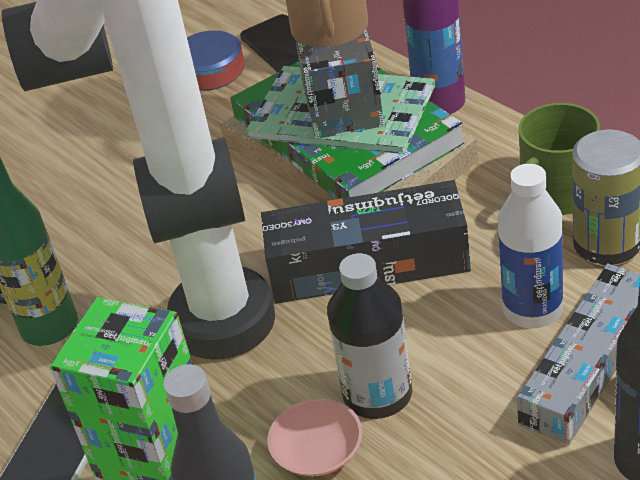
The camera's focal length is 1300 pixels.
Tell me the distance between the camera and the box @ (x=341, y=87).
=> 1.32 m
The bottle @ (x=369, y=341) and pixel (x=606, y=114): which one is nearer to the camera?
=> The bottle @ (x=369, y=341)
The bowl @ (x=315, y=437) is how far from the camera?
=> 1.15 m
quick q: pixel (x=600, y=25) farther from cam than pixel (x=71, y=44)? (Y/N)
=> Y
